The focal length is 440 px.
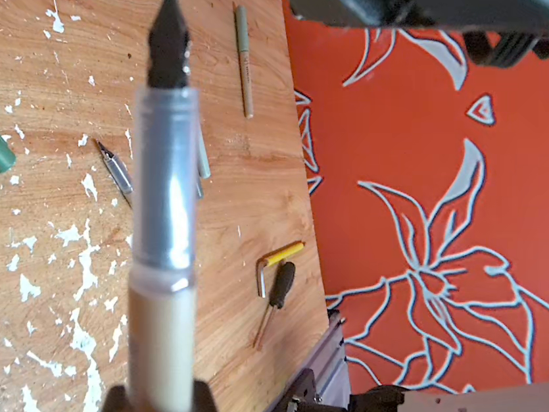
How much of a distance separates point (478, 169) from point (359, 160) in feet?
0.549

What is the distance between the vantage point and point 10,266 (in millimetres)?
221

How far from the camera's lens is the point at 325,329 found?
2.536ft

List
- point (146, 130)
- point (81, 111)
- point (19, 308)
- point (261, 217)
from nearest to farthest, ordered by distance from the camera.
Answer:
point (146, 130)
point (19, 308)
point (81, 111)
point (261, 217)

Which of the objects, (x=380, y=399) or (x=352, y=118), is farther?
(x=352, y=118)

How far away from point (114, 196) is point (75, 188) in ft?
0.129

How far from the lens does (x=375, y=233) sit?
849mm

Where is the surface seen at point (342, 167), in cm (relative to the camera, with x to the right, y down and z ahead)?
(11.1, -6.8, 85.3)

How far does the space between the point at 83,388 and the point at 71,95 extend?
17.8cm

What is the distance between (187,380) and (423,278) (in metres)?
0.793

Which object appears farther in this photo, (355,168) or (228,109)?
(355,168)

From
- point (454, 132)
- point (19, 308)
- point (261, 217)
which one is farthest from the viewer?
point (454, 132)

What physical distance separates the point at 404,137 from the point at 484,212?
0.152m

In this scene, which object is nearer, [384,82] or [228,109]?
[228,109]

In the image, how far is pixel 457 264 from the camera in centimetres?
81.5

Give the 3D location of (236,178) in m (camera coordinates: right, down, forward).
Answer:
(-0.046, -0.031, 0.519)

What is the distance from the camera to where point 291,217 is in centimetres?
68.5

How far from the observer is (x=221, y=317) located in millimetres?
451

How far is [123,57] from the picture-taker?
0.334m

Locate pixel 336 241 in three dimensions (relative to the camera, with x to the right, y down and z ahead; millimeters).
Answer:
(99, 56, 871)

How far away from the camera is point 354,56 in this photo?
2.709 feet

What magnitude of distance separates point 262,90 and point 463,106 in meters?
0.333

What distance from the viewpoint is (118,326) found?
0.304 metres
